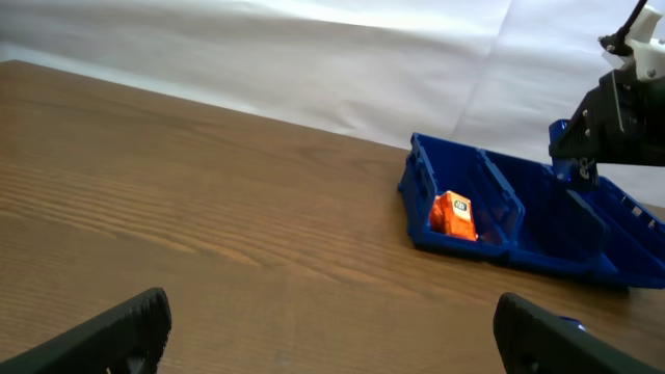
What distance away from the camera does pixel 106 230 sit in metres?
0.318

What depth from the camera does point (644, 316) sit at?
37.5 centimetres

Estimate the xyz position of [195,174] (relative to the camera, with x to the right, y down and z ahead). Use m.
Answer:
(-0.163, -0.018, 0.423)

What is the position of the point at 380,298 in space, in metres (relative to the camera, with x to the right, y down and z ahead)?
(0.053, 0.105, 0.320)

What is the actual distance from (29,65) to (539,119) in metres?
0.883

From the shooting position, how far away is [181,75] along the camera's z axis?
1.924 feet

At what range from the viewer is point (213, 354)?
244 millimetres

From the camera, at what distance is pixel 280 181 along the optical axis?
45.0 cm

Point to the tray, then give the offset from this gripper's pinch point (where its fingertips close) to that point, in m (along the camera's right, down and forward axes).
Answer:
(473, 244), offset (0.162, 0.026, 0.272)

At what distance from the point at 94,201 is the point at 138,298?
0.321 metres

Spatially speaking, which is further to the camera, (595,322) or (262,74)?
(262,74)

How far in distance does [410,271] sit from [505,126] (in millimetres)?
368

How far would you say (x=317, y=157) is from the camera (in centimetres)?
52.9

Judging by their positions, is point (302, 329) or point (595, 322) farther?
point (595, 322)

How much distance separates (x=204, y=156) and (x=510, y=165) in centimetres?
43.3

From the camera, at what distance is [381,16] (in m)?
0.506

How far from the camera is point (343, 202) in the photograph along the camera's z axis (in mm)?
440
